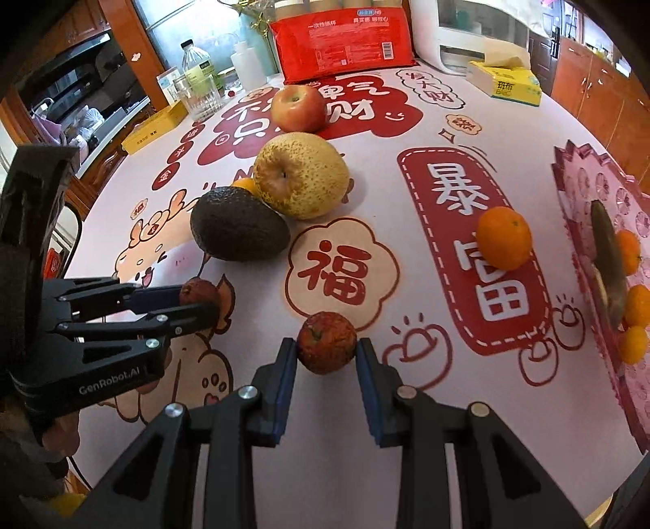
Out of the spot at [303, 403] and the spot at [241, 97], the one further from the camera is the spot at [241, 97].
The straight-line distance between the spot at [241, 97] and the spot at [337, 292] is 512 millimetres.
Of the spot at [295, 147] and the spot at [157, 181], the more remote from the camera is the spot at [157, 181].
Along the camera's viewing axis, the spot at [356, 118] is 269 millimetres out.
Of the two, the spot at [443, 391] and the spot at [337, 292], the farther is the spot at [337, 292].
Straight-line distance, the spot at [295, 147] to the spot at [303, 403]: 160 millimetres.
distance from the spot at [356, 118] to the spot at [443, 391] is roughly 311 millimetres
